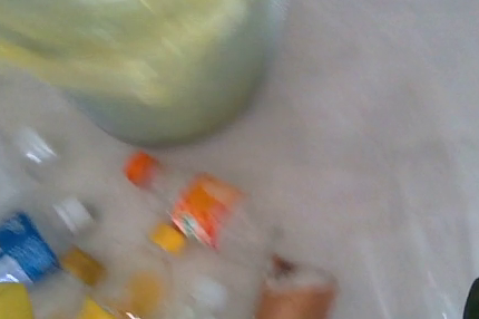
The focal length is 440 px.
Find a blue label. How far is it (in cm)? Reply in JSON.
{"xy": [15, 253], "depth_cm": 35.2}
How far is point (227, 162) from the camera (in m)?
0.433
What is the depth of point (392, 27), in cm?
47.8
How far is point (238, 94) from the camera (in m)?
0.387
